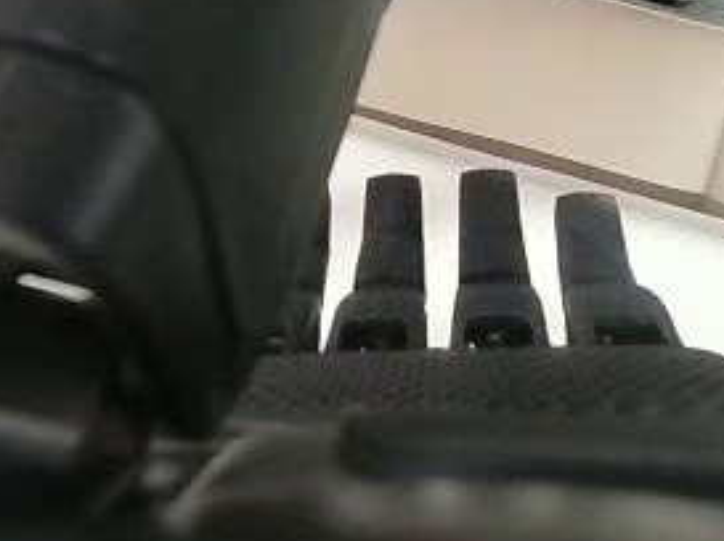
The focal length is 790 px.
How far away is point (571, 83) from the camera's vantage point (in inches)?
12.38

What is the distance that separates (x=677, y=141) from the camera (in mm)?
309

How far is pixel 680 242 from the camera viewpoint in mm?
232

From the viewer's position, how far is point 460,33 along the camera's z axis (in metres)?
0.321
